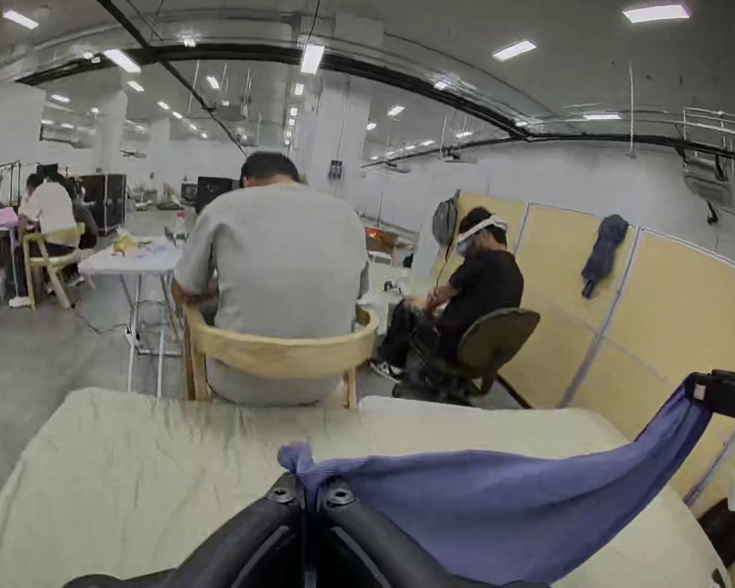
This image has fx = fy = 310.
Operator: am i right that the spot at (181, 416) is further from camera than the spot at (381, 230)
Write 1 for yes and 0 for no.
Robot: 0
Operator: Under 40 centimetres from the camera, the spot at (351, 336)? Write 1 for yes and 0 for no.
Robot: 0
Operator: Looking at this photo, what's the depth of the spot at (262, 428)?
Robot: 65 centimetres
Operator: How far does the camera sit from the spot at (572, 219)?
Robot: 182 centimetres
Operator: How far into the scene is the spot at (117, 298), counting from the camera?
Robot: 216 centimetres
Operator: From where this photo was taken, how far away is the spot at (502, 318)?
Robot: 131 centimetres
